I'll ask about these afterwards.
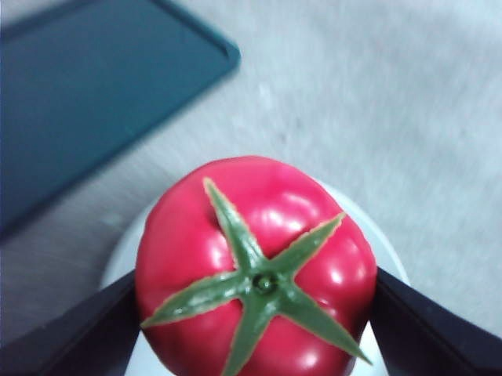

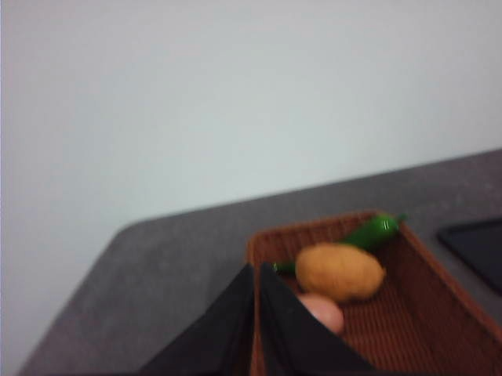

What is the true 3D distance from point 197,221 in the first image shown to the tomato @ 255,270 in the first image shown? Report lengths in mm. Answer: 22
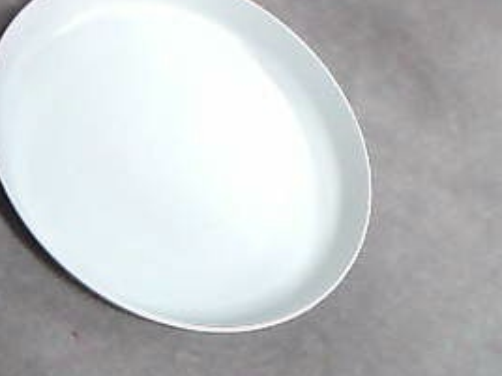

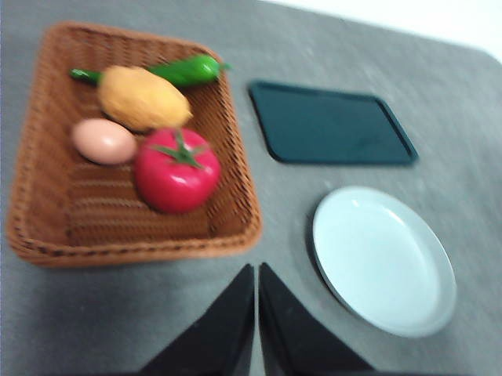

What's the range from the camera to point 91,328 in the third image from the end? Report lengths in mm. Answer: 461
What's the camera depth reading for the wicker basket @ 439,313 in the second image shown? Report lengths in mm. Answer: 326
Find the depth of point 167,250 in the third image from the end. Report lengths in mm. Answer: 629
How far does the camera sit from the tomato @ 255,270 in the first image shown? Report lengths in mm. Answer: 100
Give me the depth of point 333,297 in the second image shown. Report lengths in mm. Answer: 379
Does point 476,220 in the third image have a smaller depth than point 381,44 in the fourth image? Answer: Yes.
